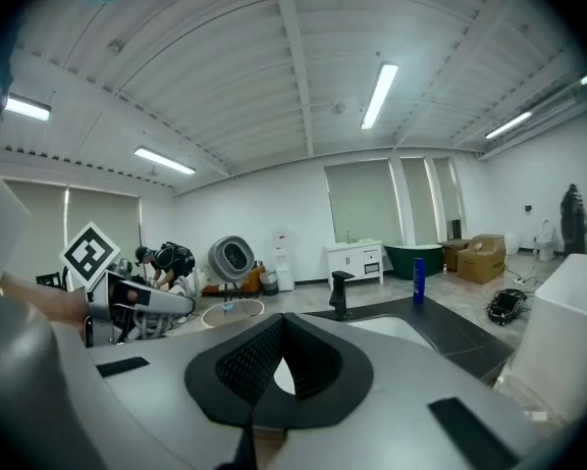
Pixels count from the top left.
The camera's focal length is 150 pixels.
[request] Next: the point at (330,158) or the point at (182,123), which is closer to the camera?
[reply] the point at (182,123)
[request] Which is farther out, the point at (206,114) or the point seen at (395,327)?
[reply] the point at (206,114)
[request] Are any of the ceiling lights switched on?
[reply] Yes, they are on.
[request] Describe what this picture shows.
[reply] A wide-angle view from a gripper shows its dark, textured fingers over a black surface in a large white room with a green tub, a white cabinet, cardboard boxes, and a person bending over in the background.
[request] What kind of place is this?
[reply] A large, white-walled indoor workspace
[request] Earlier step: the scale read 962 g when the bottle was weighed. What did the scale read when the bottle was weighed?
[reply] The scale read 962 g.
